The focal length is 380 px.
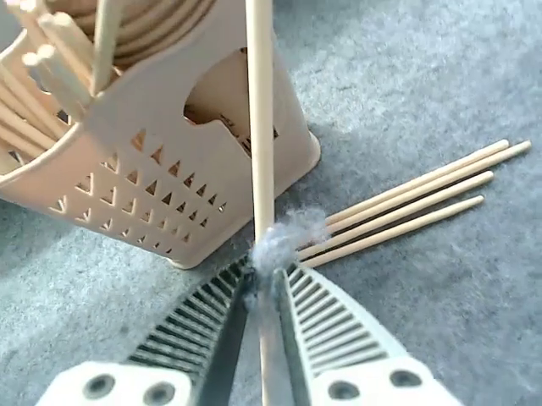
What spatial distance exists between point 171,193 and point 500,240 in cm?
19.7

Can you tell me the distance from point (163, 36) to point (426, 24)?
0.230m

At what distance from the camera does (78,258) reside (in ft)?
1.064

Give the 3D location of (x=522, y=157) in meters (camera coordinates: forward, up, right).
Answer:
(0.242, 0.029, 0.159)

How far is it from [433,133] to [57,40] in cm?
23.0

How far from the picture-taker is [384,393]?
0.071m

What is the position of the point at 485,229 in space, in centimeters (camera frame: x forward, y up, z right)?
(23.6, -1.7, 13.2)

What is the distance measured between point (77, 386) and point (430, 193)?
232 mm

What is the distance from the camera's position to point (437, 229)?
24.4cm

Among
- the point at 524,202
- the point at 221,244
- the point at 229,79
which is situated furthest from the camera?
the point at 221,244

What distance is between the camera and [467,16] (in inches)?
11.25

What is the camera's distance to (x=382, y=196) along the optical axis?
0.849 feet

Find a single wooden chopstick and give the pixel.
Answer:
[260,127]

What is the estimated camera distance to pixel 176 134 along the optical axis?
0.606ft

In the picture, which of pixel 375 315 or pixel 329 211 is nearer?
pixel 375 315

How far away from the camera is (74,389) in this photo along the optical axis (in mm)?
72

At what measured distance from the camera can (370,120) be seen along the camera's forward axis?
283 millimetres

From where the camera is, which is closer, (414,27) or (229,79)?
(229,79)
